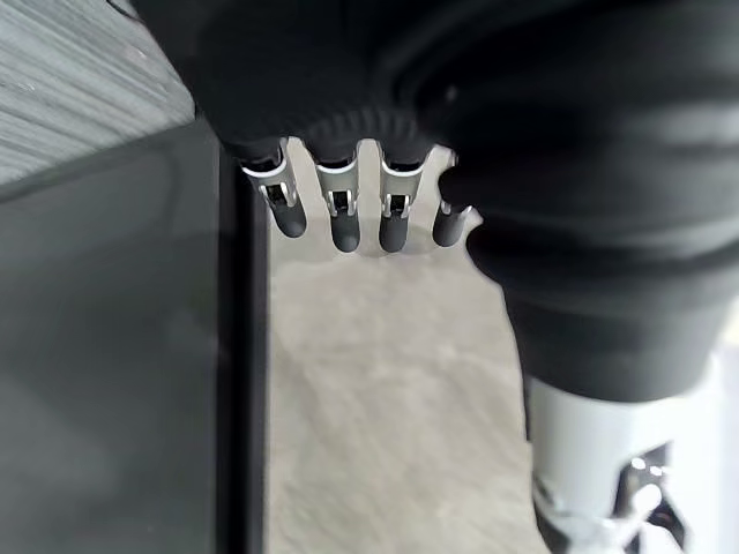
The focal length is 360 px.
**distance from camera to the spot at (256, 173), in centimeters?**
Roughly 12.3 cm.

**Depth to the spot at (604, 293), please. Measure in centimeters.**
Roughly 5.7 cm.

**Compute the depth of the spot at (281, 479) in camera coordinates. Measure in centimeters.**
Roughly 23.5 cm.

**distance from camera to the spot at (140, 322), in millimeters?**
Roughly 287 mm.

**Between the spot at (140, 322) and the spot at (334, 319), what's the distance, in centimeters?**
Roughly 17.5 cm.

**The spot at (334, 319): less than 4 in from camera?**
No.

